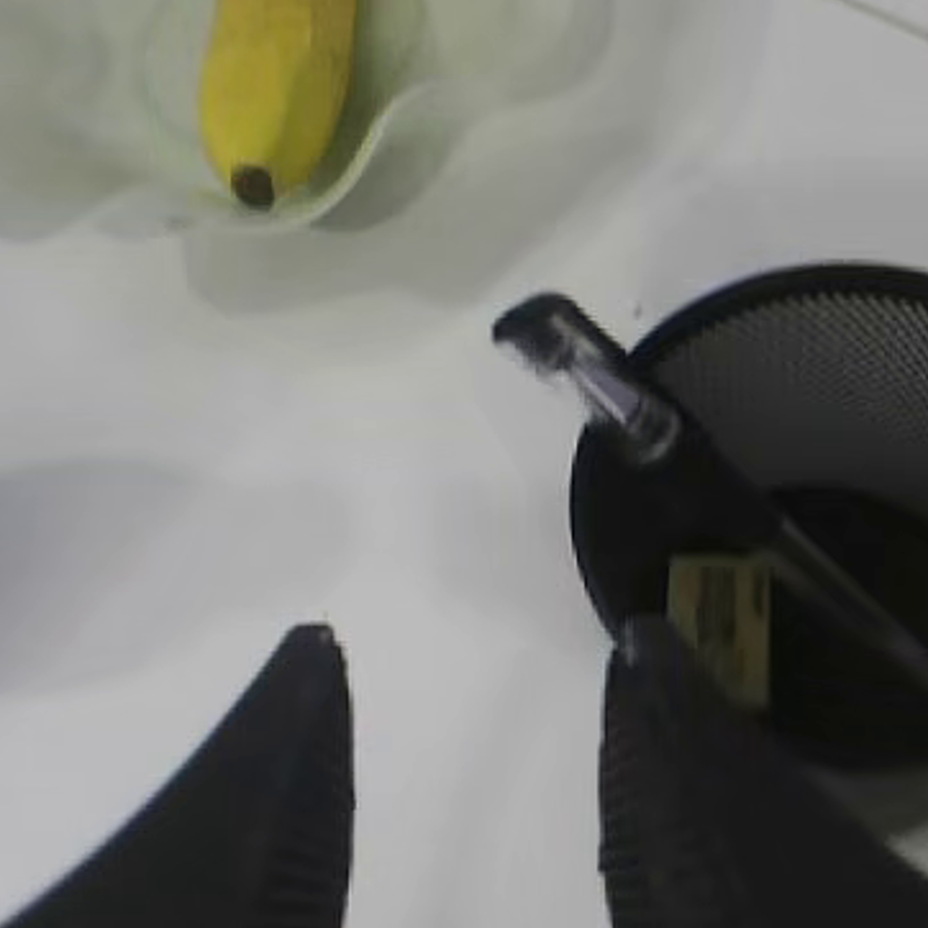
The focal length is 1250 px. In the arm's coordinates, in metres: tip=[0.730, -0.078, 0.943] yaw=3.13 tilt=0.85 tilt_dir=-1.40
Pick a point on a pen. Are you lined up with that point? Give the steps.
Pen: at (680, 472)
Where the gripper would land if it went straight down: (610, 808)
Offset right in the image ≈ 0.020 m
Offset up in the image ≈ 0.044 m
Image right, in the arm's axes = (cos(yaw), sin(yaw)) = (cos(3.13), sin(3.13)) = (-1.000, 0.012)
Image up, in the arm's axes = (-sin(yaw), cos(yaw)) = (-0.012, -1.000)
Move = offset right × image right + offset up × image up = 0.020 × (-1.000, 0.012) + 0.044 × (-0.012, -1.000) = (-0.021, -0.044) m
Goal = tip + move = (0.730, -0.078) + (-0.021, -0.044) = (0.709, -0.122) m
Length of the move = √((-0.021)² + (-0.044)²) = 0.049 m
Lined up (within 0.02 m)? 0.049 ≥ 0.02, so no
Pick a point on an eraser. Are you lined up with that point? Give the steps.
Eraser: at (731, 631)
Where the gripper would land if it went straight down: (610, 808)
Offset right in the image ≈ 0.028 m
Offset up in the image ≈ 0.031 m
Image right, in the arm's axes = (cos(yaw), sin(yaw)) = (cos(3.13), sin(3.13)) = (-1.000, 0.012)
Image up, in the arm's axes = (-sin(yaw), cos(yaw)) = (-0.012, -1.000)
Move = offset right × image right + offset up × image up = 0.028 × (-1.000, 0.012) + 0.031 × (-0.012, -1.000) = (-0.028, -0.031) m
Goal = tip + move = (0.730, -0.078) + (-0.028, -0.031) = (0.702, -0.109) m
Length of the move = √((-0.028)² + (-0.031)²) = 0.042 m
Lined up (within 0.02 m)? 0.042 ≥ 0.02, so no
